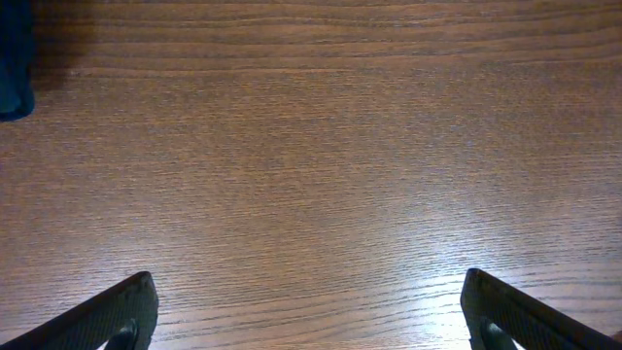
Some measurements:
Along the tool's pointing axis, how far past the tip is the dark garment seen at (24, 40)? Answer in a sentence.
For the fingertips to be even with the dark garment, the arm must advance 85 millimetres.
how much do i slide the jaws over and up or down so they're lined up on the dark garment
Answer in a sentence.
To line the gripper up with the dark garment, it should move 131 millimetres to the left and 65 millimetres up.
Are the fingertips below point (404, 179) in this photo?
Yes.
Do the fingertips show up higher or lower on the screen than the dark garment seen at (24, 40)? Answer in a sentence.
In the picture, the fingertips appear lower than the dark garment seen at (24, 40).
